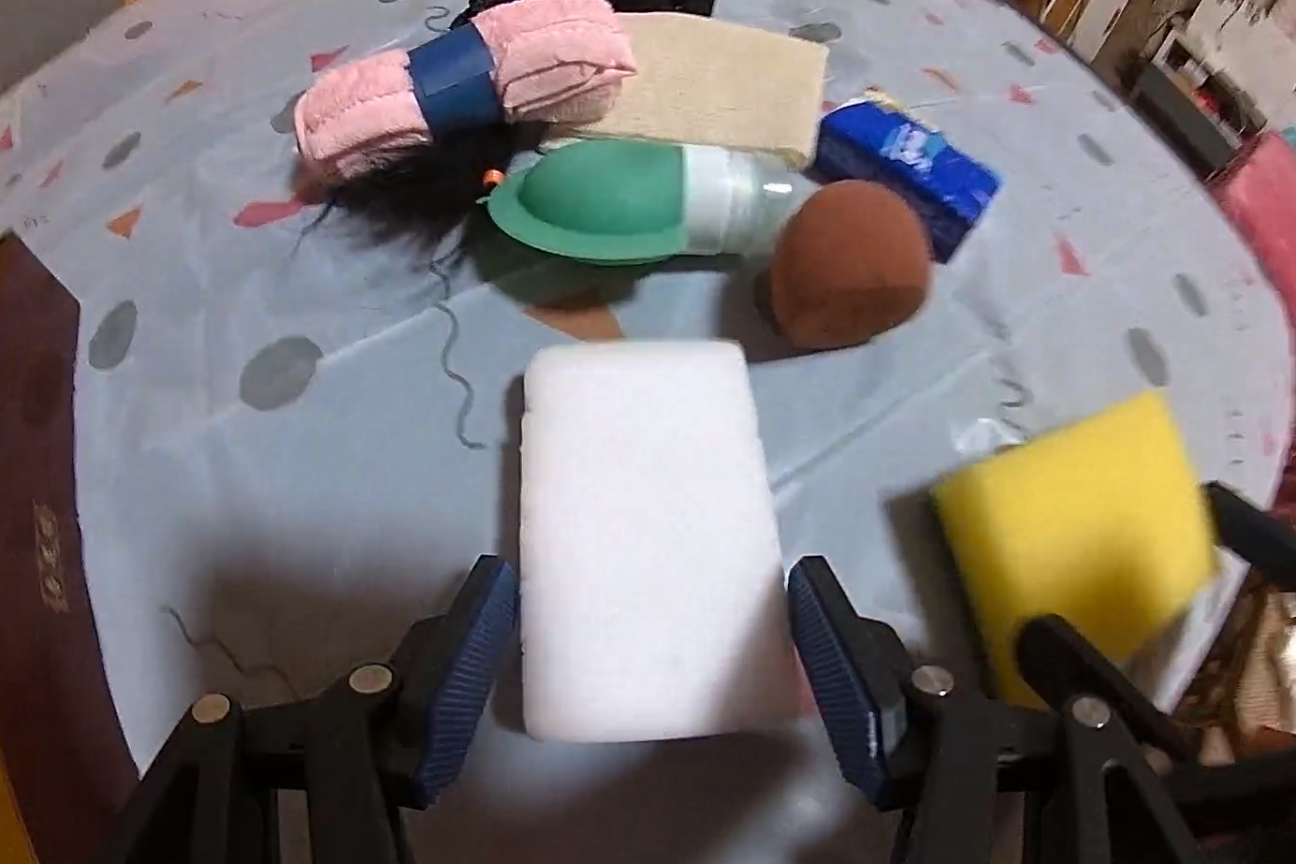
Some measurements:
**Verify: width of the white foam block > 0.02 metres?**
Yes.

**If you stretched a string from the yellow sponge at (1086, 526) straight to the white foam block at (650, 560), how long would it be? Round it.**
0.11 metres.

**Find the depth of the yellow sponge. Round it.**
0.12 metres.

